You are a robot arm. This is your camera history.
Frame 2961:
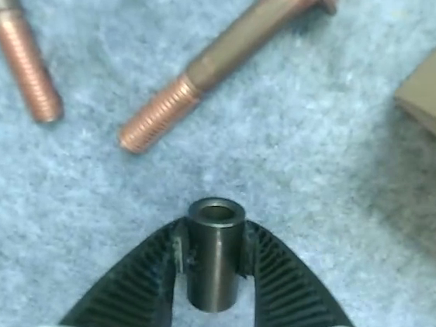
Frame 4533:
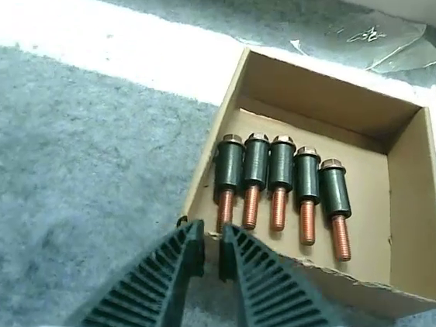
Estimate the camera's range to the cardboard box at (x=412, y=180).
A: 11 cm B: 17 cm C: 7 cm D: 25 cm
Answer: D
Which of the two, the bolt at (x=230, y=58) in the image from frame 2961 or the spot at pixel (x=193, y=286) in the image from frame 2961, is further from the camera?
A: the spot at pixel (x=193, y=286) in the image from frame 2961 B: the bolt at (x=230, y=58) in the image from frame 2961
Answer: A
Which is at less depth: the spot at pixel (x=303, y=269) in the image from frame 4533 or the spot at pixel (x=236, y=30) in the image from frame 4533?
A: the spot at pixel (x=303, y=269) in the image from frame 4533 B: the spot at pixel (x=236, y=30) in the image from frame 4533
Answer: A
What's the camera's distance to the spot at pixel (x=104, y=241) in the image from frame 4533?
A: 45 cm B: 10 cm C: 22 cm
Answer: C
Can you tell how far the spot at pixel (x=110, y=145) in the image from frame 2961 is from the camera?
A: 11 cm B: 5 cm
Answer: A
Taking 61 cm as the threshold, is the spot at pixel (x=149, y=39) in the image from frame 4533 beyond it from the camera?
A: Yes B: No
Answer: B
